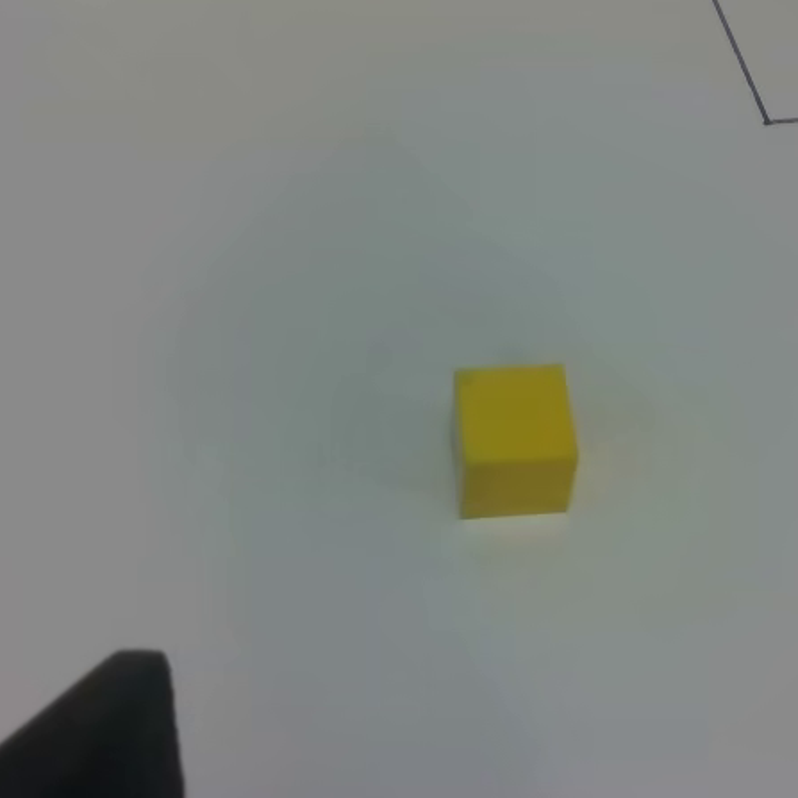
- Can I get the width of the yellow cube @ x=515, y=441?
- 41 millimetres.
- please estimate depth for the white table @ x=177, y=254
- 446 millimetres.
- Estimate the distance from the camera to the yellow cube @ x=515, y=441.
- 362 millimetres.
